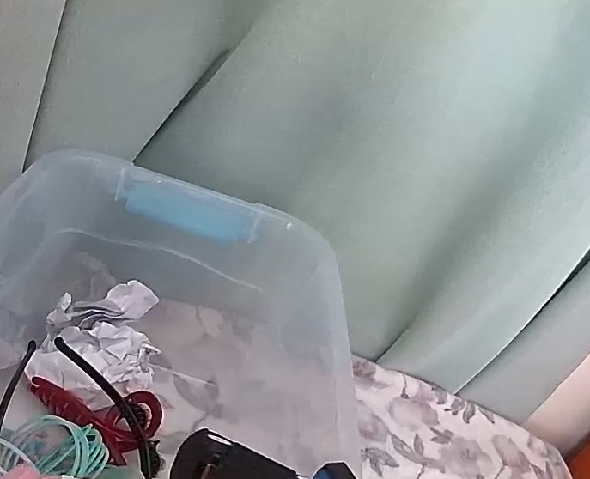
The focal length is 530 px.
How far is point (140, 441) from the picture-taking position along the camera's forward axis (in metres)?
0.320

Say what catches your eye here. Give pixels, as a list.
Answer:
- teal cord (58,441)

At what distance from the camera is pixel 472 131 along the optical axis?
398 mm

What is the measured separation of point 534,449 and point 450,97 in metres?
0.434

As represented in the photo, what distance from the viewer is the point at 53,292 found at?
1.163 ft

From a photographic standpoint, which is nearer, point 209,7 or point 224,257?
point 209,7

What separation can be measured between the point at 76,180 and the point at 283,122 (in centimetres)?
15.4

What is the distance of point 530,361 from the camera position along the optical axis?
0.521 m

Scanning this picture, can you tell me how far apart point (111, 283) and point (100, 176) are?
86 millimetres

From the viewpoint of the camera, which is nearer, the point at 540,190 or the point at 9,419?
the point at 9,419

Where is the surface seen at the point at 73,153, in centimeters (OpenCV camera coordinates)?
(-15.3, -6.5, 34.6)

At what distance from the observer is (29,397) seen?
32.9cm

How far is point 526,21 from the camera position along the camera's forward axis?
34.4 centimetres

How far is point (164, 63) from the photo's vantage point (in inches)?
13.73

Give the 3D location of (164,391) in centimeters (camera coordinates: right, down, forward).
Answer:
(-10.6, 12.5, 40.8)

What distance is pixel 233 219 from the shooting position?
1.226 feet

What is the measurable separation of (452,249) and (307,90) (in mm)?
201
